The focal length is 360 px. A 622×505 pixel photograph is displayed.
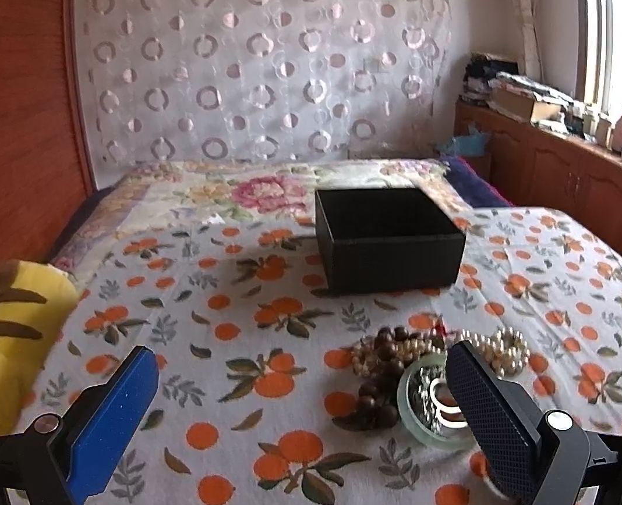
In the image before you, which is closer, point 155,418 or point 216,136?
point 155,418

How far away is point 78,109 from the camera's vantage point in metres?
1.040

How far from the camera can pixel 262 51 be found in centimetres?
185.8

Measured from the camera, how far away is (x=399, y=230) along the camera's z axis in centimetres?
42.0

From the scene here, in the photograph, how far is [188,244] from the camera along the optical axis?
415 millimetres

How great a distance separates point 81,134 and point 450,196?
4.626 ft

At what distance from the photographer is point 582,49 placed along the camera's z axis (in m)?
1.330

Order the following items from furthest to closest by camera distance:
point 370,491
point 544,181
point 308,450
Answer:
point 544,181, point 308,450, point 370,491

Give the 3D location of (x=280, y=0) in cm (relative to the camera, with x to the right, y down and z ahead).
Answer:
(-17.0, -146.4, 170.8)

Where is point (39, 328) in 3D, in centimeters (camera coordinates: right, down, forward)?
(-39.5, 11.3, 40.5)

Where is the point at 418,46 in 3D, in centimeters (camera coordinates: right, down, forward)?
(68.5, -129.2, 191.9)

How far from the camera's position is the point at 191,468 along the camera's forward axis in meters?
0.180

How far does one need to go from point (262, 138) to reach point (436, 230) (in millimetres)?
1942

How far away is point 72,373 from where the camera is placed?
23.2cm

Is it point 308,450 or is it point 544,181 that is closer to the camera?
point 308,450

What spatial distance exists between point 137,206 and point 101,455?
113.5cm

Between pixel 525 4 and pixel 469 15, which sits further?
pixel 469 15

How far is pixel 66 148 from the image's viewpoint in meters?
0.997

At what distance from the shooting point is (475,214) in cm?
47.9

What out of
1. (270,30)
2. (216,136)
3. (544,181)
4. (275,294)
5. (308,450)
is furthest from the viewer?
(216,136)

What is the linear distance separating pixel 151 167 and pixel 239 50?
0.980m

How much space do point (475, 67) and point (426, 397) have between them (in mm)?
2387

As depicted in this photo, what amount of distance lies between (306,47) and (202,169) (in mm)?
1076
